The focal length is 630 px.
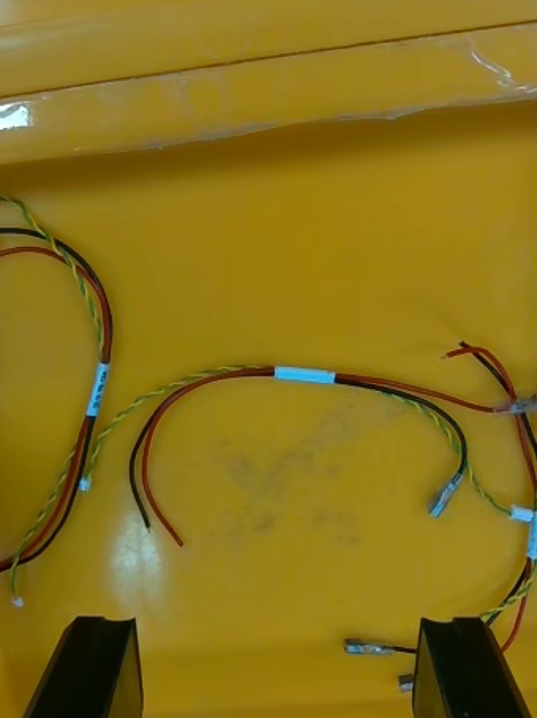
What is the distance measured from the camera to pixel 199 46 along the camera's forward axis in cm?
14.1

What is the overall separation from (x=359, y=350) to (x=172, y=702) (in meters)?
0.21

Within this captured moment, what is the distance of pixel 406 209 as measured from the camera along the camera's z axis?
0.705 feet

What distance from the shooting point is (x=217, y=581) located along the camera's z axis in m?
0.28

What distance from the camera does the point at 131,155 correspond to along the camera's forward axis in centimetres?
21.2

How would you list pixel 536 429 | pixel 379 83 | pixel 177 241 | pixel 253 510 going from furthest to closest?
pixel 253 510 > pixel 536 429 > pixel 177 241 > pixel 379 83

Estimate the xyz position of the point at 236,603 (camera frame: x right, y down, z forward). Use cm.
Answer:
(-1.5, 11.0, 28.6)

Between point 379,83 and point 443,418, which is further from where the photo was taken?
point 443,418

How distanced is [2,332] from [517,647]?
26.4 centimetres

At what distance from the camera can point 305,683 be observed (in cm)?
30.3

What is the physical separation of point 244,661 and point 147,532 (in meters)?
0.08

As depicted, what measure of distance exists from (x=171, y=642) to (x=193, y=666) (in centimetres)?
1.7

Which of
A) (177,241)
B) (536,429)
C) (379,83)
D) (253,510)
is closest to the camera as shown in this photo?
(379,83)

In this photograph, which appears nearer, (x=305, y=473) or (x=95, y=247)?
(x=95, y=247)

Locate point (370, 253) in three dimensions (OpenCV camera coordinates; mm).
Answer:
(36, -38, 221)

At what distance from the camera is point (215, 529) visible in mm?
271

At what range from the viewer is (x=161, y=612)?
0.954 ft

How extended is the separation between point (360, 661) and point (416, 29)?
269 millimetres

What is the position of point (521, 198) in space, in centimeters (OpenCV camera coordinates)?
(8.8, -5.6, 21.2)

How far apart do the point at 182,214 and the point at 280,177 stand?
0.04 m

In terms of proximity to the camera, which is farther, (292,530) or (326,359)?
(292,530)

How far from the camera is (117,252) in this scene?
226mm

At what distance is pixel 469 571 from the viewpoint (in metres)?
0.27
